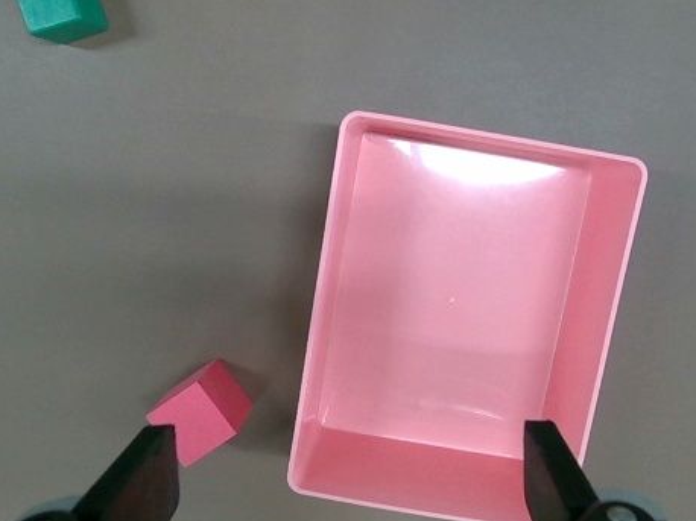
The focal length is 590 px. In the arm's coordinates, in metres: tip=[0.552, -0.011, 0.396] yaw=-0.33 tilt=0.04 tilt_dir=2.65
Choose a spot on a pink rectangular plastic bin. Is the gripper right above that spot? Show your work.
Pink rectangular plastic bin: pixel (474, 249)
Where the gripper would land: (391, 235)
Gap right in the image ~ 0.079 m
Gap up in the image ~ -0.014 m
Image right, in the arm's axes = (cos(yaw), sin(yaw)) = (cos(-0.33), sin(-0.33)) = (0.946, -0.324)
Image up, in the arm's axes = (-sin(yaw), cos(yaw)) = (0.324, 0.946)
Move = gap right * image right + gap up * image up = 0.079 * (0.946, -0.324) + (-0.014) * (0.324, 0.946) = (0.070, -0.039) m
New position = tip + move = (0.552, -0.011) + (0.070, -0.039) = (0.622, -0.050) m
Distance to move = sqrt(0.070**2 + (-0.039)**2) = 0.080 m
Lined up (within 0.02 m)? 0.080 >= 0.02, so no
